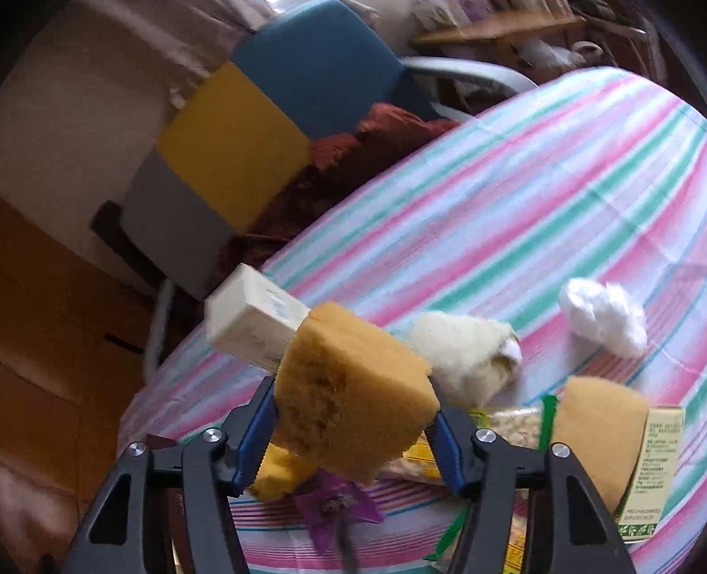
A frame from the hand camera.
Depth of the point at (498, 121) from the viewer?
0.268 m
What is the Euclidean distance between the tan sponge block seen at (354, 393) and the point at (405, 468)?
0.091 m
What's the camera depth reading for the point at (434, 408)?
0.090 m
How far does the tan sponge block seen at (354, 393) lie from the point of view of this shot?
0.091 m
What's the depth of the point at (405, 468) in this frame?
0.138 m
Okay, how far behind the point at (486, 426) does the point at (174, 180) sit?
0.599 m
depth of the point at (427, 207)
0.263 m
Between the point at (174, 180) and the point at (427, 207), how far is it?
0.856 m
